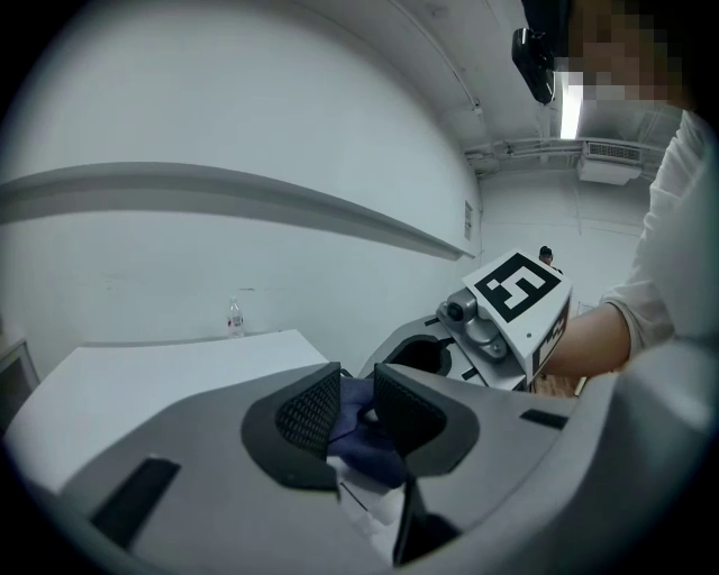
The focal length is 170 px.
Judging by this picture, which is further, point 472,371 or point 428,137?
point 428,137

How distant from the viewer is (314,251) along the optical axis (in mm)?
920

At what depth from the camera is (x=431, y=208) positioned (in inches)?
54.98

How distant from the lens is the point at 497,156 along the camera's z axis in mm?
1695

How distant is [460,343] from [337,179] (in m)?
0.903

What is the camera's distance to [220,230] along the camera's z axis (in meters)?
0.610

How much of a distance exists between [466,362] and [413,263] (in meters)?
1.527

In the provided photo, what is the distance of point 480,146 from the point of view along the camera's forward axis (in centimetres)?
164.1

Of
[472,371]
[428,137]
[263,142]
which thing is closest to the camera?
[472,371]

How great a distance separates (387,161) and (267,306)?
1150 mm

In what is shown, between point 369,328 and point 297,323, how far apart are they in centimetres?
58.9

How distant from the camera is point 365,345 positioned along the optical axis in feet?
4.322

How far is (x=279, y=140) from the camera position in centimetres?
56.6

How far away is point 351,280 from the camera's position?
3.659ft

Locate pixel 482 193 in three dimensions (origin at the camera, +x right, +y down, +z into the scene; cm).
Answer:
(220.5, -163.3, 240.8)

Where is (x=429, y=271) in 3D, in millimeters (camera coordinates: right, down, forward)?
(777, -154, 1768)

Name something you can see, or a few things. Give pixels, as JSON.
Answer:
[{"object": "cloth", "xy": [365, 432]}]

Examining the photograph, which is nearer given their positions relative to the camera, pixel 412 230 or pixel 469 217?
pixel 412 230
